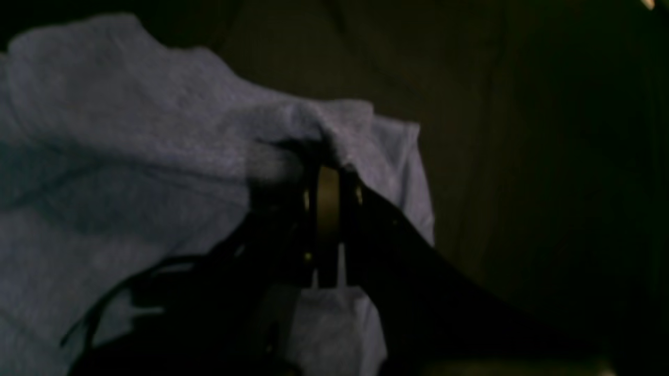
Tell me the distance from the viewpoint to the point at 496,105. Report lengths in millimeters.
258 mm

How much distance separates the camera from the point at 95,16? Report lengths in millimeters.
164 mm

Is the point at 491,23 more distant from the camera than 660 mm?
nope

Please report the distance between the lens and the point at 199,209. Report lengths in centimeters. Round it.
16 cm

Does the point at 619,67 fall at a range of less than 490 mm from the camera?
yep

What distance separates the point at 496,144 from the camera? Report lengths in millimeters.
251 mm

